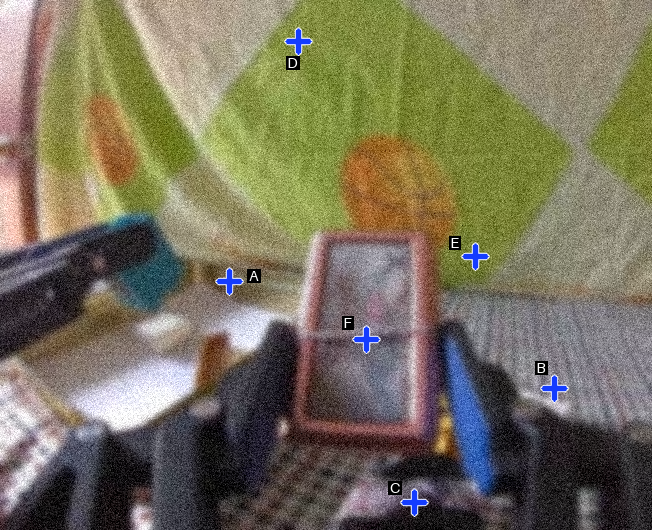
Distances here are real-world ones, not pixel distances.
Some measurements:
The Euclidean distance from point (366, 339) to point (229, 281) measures 39.0 centimeters.
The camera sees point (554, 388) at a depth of 29.3 centimeters.
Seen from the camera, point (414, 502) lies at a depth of 16.5 centimeters.
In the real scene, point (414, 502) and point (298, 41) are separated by 53.8 centimeters, point to point.
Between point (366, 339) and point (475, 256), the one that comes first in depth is point (366, 339).
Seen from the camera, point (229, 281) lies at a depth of 47.9 centimeters.
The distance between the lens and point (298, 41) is 49.1 centimeters.
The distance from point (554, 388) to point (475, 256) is 23.9 centimeters.
